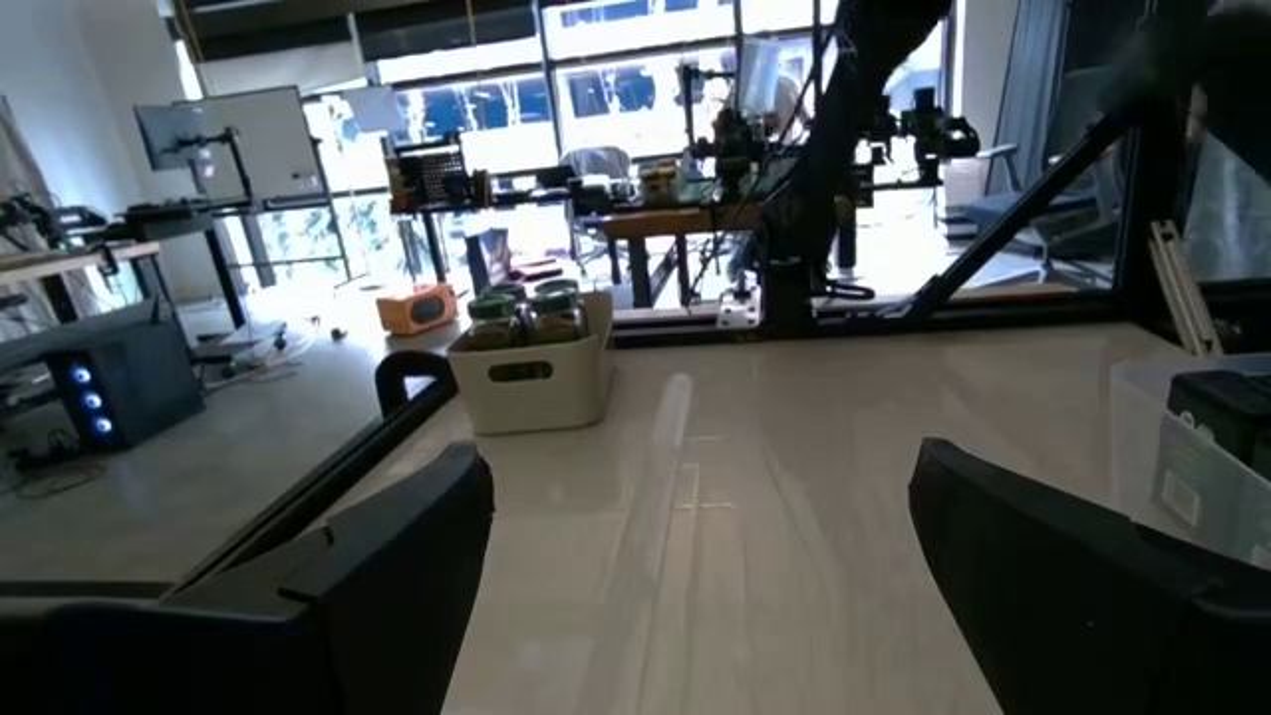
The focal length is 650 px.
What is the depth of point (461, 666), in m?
0.358
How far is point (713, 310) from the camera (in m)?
0.869
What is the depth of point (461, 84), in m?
3.848
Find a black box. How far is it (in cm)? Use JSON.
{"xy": [130, 390], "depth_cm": 284.1}
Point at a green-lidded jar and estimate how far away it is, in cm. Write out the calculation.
Position in the image: (553, 326)
Endpoints: (532, 319), (582, 314)
Span in pixels = √((582 - 532)² + (319 - 314)²) = 50 px
True span ≈ 5.2 cm
Distance = focal length · true span / span in pixels = 650 · 5.2 / 50 = 67.6 cm
